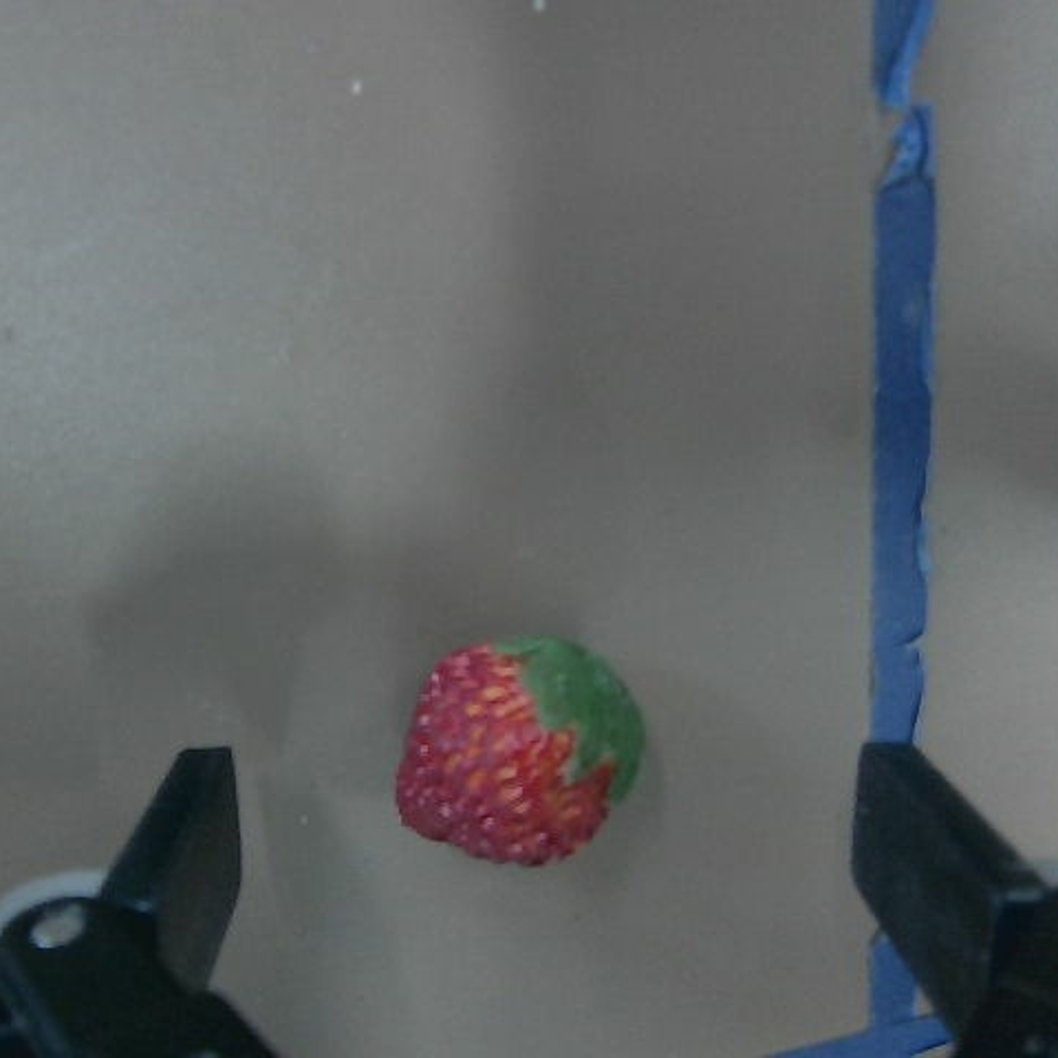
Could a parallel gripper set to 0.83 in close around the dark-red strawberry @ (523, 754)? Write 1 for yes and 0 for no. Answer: 0
